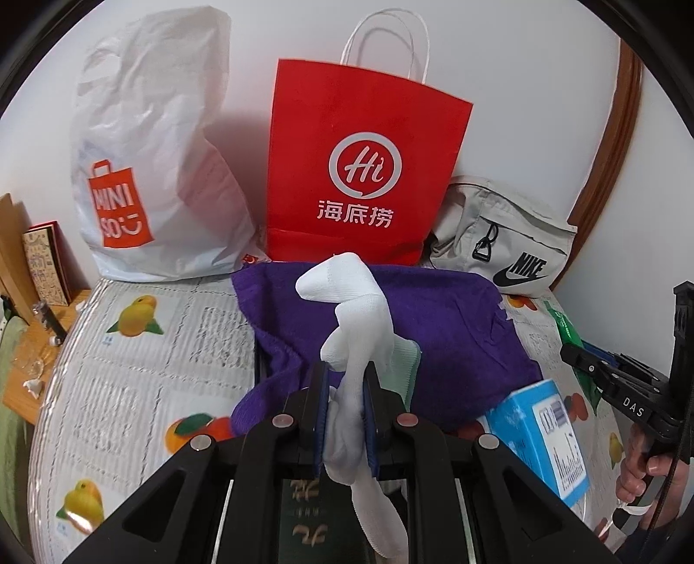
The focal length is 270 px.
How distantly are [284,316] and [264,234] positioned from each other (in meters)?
0.134

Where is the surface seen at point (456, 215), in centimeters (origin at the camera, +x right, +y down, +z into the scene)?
(17.8, -13.4, 37.3)

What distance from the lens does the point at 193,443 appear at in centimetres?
6.2

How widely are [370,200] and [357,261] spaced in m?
0.193

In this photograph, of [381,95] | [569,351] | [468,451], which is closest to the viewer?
[468,451]

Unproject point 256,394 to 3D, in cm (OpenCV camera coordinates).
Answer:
(-7.0, 7.5, 20.0)

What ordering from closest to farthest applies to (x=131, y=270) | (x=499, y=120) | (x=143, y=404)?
(x=143, y=404) < (x=131, y=270) < (x=499, y=120)

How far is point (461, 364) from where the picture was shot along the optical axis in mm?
301

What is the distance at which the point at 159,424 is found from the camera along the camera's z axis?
18.6 cm

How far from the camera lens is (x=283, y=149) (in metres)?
0.262

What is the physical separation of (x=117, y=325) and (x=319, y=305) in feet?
0.860

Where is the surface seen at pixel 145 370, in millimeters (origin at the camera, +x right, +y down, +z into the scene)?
(-206, 72, 217)

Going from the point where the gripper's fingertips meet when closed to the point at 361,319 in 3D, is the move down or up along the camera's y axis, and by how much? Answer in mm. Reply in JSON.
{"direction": "up", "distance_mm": 26}

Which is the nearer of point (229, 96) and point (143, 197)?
point (143, 197)

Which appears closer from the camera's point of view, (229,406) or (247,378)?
(229,406)

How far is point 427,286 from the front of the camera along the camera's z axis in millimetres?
378

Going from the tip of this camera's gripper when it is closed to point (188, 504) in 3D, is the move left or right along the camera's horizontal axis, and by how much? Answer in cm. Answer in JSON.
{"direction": "left", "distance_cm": 3.6}

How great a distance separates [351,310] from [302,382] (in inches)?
5.65

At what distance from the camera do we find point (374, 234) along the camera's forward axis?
350 mm

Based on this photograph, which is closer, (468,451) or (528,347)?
(468,451)

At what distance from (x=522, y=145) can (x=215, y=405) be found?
2.108ft

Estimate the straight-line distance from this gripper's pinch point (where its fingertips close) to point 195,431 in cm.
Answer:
16.9

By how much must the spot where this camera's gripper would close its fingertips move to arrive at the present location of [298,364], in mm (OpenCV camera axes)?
(-42, 26, 119)

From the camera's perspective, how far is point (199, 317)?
0.279 m

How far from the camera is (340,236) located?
35.0 centimetres

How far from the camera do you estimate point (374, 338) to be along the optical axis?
12.7 centimetres

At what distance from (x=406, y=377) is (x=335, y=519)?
10.3 cm
